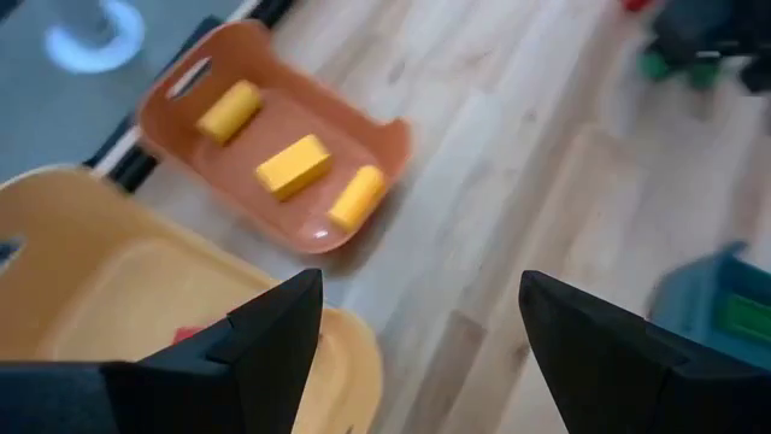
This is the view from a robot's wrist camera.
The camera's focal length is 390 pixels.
Q: In the camera view, which horizontal direction from the small orange bin @ x=304, y=110 is the gripper in?
1) left
2) right
A: 2
Q: On which side of the gripper's jaws does the yellow block @ x=301, y=163 appear in the photo, left or right?
1) left
2) right
A: 1
Q: Does moving the gripper forward 10 cm result in the fingertips stopping short of the small orange bin @ x=304, y=110?
1) Yes
2) No
A: 1
